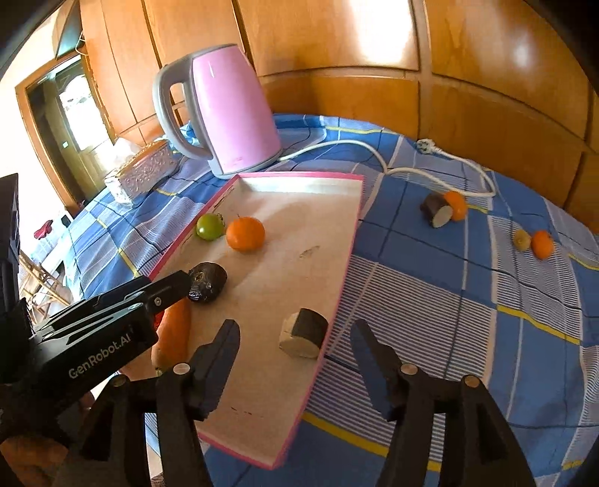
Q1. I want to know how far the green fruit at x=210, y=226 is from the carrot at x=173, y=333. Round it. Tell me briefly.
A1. Best guess: 13 cm.

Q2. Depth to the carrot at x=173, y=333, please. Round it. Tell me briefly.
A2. Roughly 17 cm from the viewpoint.

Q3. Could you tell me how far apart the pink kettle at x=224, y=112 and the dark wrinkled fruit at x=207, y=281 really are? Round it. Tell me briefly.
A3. Around 26 cm.

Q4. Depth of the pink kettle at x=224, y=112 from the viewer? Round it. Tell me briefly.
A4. Roughly 29 cm from the viewpoint.

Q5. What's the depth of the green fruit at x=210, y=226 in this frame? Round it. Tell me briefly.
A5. Somewhere near 25 cm.

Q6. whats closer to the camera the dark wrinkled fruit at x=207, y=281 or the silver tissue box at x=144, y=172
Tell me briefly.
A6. The dark wrinkled fruit is closer to the camera.

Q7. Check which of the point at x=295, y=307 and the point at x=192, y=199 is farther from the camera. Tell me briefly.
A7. The point at x=192, y=199, I'd say.

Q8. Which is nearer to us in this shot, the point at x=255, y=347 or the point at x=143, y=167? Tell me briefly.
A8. The point at x=255, y=347 sits closer.

